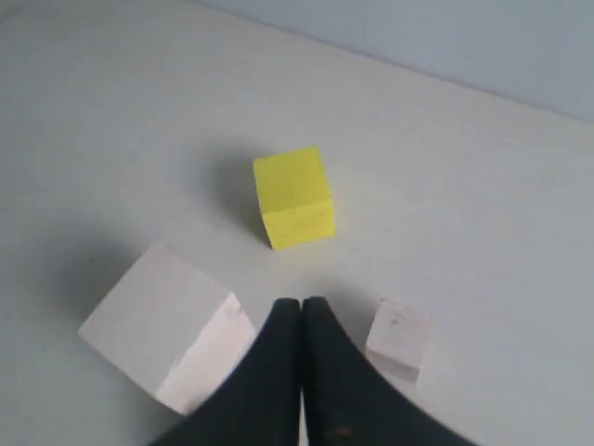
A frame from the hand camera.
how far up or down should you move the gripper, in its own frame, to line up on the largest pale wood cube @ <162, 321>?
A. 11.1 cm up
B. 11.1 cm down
B
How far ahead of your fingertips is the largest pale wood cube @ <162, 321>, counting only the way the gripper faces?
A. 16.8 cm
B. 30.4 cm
A
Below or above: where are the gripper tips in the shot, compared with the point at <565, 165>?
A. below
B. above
A
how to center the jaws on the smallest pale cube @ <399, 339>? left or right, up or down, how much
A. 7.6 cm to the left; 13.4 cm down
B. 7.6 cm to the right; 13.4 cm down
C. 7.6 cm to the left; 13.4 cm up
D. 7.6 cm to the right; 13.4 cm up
B
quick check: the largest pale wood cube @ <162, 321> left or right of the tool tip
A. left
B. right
A
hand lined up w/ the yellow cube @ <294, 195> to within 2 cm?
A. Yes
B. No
B
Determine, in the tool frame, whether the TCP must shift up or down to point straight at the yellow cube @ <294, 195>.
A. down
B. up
A
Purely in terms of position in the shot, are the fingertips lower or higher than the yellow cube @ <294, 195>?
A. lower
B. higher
A
